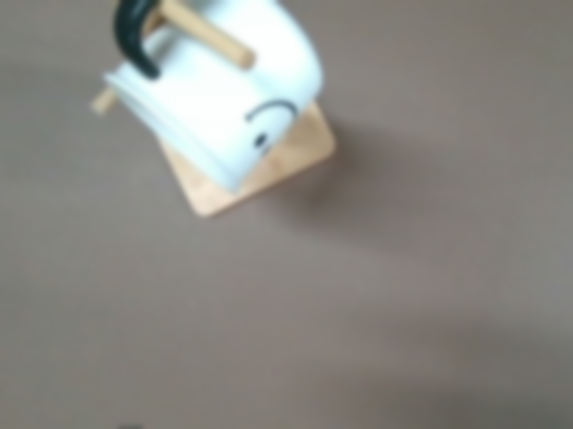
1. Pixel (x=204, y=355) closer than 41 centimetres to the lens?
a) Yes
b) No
b)
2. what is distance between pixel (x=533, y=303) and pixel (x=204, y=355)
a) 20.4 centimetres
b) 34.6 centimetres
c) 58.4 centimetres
b)
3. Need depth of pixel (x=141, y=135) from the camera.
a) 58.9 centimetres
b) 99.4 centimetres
a)
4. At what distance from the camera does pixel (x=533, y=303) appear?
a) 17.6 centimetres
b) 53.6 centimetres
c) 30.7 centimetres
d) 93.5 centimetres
b)
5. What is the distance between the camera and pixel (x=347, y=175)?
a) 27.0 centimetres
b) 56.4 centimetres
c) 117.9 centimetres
b)
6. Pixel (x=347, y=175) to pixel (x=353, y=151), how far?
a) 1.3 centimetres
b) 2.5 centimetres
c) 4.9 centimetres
b)
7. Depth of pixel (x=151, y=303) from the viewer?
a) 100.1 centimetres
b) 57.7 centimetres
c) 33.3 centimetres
b)
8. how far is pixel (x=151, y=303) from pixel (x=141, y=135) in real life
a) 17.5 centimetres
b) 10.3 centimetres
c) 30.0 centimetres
a)
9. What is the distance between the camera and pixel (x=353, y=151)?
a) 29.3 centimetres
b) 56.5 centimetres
b)
